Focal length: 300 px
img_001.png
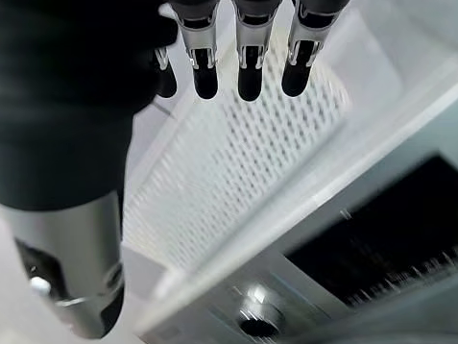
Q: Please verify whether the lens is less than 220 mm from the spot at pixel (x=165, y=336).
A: no
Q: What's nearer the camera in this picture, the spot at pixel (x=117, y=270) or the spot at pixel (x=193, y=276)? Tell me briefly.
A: The spot at pixel (x=117, y=270), I think.
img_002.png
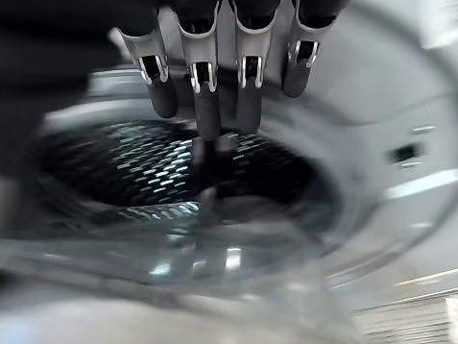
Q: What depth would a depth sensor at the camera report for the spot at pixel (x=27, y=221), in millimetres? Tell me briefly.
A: Estimated at 192 mm.
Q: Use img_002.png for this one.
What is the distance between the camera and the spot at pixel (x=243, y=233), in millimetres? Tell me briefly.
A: The depth is 215 mm.
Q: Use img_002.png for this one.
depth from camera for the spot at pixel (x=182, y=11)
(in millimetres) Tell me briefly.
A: 84 mm.
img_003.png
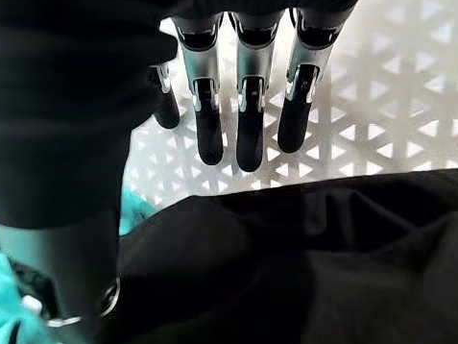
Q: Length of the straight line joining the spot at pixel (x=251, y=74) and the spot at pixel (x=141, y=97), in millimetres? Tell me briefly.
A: 94 mm
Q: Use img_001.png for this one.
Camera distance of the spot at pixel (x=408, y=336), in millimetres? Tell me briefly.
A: 333 mm.
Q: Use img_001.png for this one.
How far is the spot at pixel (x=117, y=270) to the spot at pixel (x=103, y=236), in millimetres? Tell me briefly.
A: My estimate is 15 mm.
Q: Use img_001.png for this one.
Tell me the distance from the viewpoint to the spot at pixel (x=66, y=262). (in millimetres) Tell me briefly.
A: I'd estimate 71 mm.
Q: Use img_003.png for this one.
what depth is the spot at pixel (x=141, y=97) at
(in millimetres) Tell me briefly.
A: It's roughly 62 mm from the lens.
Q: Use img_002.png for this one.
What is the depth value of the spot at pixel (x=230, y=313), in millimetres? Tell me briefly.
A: It's roughly 175 mm from the lens.
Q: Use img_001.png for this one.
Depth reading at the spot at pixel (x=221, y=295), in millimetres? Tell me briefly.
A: It's 387 mm away.
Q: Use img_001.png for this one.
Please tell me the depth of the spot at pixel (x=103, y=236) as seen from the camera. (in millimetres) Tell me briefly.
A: Roughly 75 mm.
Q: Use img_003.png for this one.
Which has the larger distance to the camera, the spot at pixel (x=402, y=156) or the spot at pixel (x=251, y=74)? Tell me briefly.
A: The spot at pixel (x=402, y=156), by depth.
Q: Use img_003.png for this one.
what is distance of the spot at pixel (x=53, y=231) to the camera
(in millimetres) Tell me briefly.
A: Close to 64 mm.
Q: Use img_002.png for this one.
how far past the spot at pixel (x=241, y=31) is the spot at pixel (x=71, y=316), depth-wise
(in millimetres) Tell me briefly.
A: The spot at pixel (x=71, y=316) is 74 mm farther back.
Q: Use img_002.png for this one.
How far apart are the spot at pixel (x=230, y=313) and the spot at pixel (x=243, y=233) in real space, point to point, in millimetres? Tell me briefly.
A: I get 56 mm.
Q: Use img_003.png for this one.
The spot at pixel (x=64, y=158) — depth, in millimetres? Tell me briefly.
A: Looks like 56 mm.
